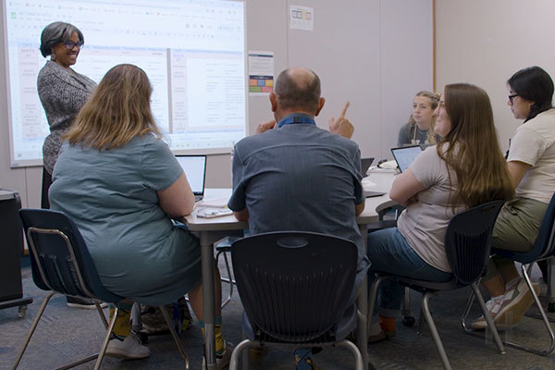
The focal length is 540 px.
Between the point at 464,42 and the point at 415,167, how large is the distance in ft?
14.0

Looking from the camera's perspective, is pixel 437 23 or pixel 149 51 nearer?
pixel 149 51

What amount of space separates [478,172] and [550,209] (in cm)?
55

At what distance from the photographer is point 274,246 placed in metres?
1.45

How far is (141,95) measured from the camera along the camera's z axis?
2.02 m

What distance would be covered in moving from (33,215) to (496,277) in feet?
6.98

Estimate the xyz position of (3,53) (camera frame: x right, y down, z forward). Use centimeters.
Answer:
(-192, -92, 374)

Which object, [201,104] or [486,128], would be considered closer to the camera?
[486,128]

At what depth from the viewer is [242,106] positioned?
15.9 ft

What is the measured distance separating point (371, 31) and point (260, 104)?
1.54m

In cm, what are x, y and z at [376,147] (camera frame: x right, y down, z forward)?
(107, -40, 575)

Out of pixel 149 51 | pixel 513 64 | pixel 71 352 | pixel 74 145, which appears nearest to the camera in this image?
pixel 74 145

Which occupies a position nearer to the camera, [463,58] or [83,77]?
[83,77]

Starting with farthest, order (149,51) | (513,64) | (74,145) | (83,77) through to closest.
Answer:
(513,64)
(149,51)
(83,77)
(74,145)

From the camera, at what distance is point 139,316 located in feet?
8.58

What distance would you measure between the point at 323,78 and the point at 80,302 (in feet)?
10.5

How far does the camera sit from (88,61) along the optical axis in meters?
4.07

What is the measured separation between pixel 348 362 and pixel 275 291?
0.98m

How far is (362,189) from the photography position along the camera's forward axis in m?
1.79

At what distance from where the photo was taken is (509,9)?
5.24m

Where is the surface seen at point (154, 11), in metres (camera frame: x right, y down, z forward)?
(-0.99, -1.40, 4.32)

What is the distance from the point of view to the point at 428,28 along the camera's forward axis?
6.01 metres

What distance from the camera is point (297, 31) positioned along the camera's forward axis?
506cm
